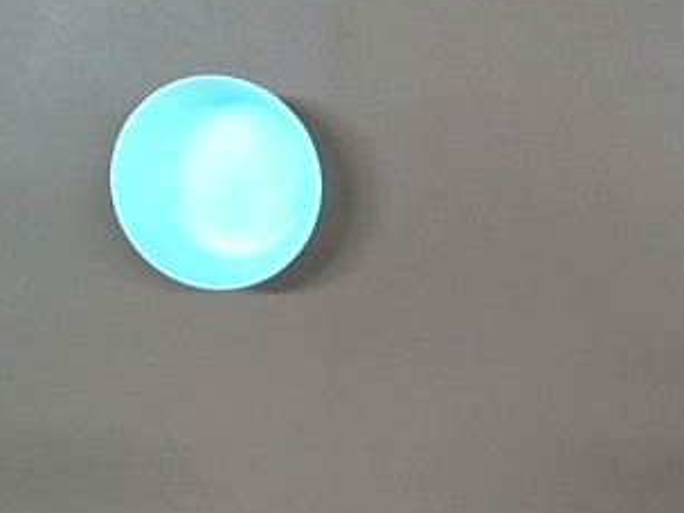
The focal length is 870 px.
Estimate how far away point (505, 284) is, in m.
0.534
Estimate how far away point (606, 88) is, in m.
0.513
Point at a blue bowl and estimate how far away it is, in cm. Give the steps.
Location: (214, 176)
Endpoints: (216, 77), (216, 289)
Apparent span = 289 - 77 = 212 px
Physical span: about 12.0 cm
Distance = focal length * physical span / apparent span = 870 * 12.0 / 212 = 49.2 cm
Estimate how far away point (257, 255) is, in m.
0.523
